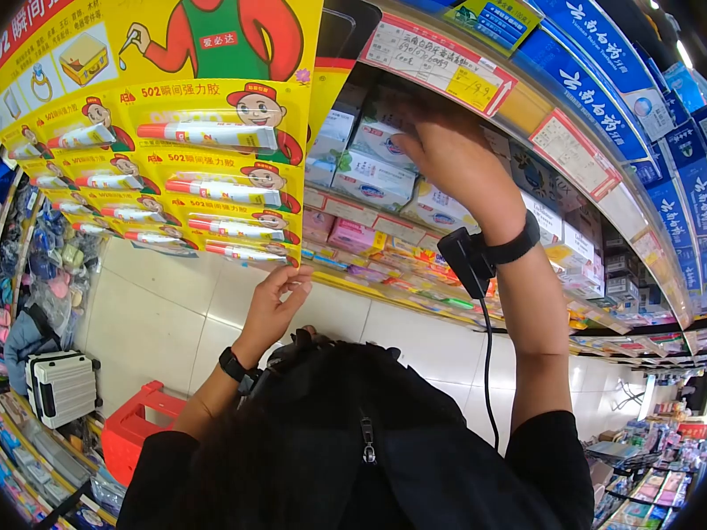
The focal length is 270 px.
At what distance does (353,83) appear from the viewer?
26.3cm

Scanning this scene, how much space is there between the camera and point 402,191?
324 mm

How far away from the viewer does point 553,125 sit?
5.28 inches

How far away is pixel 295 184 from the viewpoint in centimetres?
16.3

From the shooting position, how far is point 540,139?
14.8 cm

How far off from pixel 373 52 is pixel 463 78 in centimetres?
5.9

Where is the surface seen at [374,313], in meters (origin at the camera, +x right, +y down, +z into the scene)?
(0.106, 0.237, 1.327)

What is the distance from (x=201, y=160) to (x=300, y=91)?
87mm

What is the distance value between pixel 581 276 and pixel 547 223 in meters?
0.18

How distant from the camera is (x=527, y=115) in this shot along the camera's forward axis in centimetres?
13.7

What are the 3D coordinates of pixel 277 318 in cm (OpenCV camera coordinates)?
(-9.7, 6.8, 33.3)

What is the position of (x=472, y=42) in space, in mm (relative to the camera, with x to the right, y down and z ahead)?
(73, -133, 110)

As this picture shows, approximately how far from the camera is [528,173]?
0.30 m

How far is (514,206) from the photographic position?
0.20 meters

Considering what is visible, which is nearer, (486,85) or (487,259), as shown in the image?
(486,85)

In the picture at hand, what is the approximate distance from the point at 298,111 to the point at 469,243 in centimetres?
20.4

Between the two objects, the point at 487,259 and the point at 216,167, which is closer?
the point at 216,167

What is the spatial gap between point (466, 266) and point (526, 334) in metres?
0.11

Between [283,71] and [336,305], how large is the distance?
1.18 metres

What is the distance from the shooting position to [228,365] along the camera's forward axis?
31.5 cm
